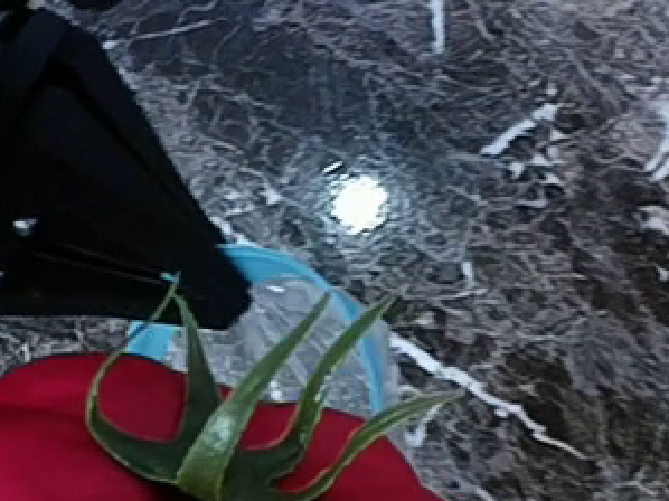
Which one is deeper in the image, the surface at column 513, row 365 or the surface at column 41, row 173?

the surface at column 513, row 365

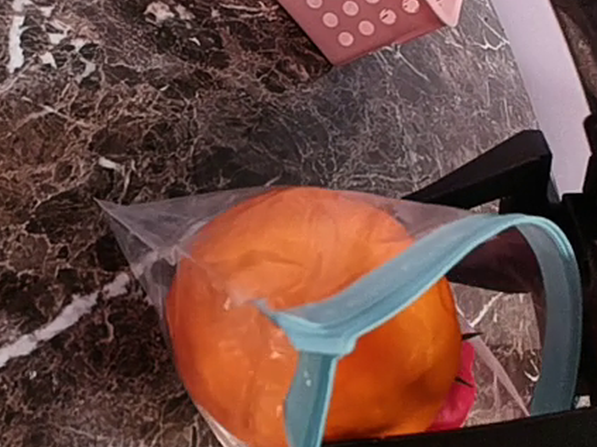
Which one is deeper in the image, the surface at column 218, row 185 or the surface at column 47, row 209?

the surface at column 218, row 185

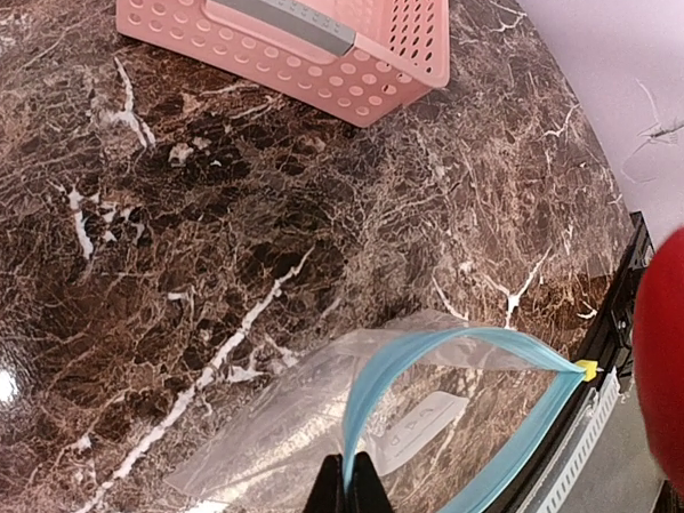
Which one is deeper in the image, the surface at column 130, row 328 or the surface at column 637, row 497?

the surface at column 637, row 497

